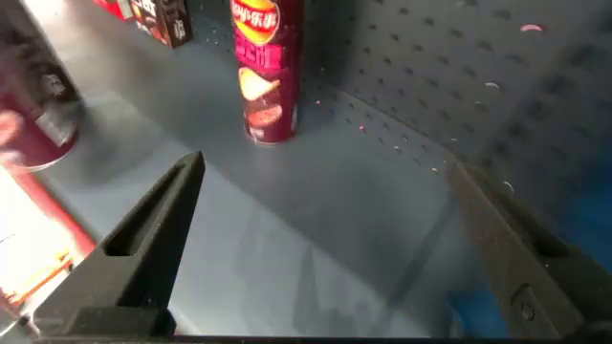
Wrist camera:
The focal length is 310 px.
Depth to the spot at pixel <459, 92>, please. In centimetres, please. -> 30.2 cm
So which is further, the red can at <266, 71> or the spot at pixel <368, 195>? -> the spot at pixel <368, 195>
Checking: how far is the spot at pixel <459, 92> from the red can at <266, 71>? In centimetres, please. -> 19.0 cm
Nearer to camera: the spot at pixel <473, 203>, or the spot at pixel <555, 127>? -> the spot at pixel <473, 203>
